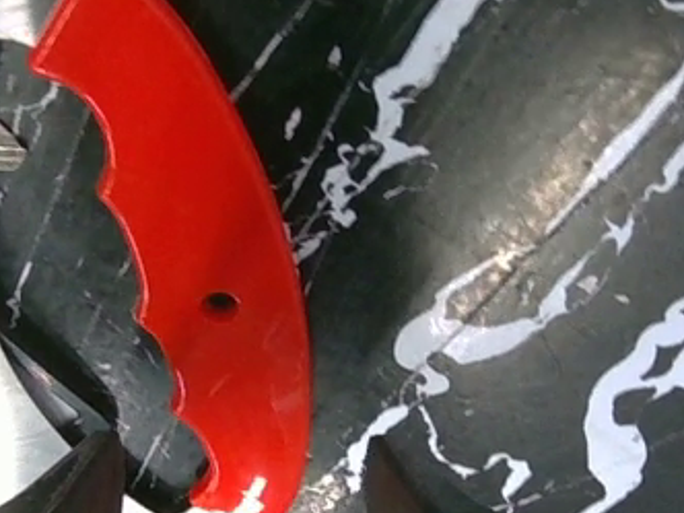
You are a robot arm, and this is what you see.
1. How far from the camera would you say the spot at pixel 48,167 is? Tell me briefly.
The estimated depth of the spot at pixel 48,167 from the camera is 13.4 centimeters.
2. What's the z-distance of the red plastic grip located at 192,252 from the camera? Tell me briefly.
The range from the camera to the red plastic grip located at 192,252 is 13.7 centimeters.
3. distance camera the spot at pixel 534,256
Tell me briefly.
The spot at pixel 534,256 sits 14.6 centimeters from the camera.
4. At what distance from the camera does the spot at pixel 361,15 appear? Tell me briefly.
Measured from the camera, the spot at pixel 361,15 is 12.5 centimeters away.
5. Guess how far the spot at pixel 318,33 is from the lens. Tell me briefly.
The depth of the spot at pixel 318,33 is 12.6 centimeters.
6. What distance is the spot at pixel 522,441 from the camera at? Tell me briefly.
The estimated depth of the spot at pixel 522,441 from the camera is 16.7 centimeters.
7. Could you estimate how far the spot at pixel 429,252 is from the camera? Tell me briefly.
Relative to the camera, the spot at pixel 429,252 sits at a depth of 14.5 centimeters.
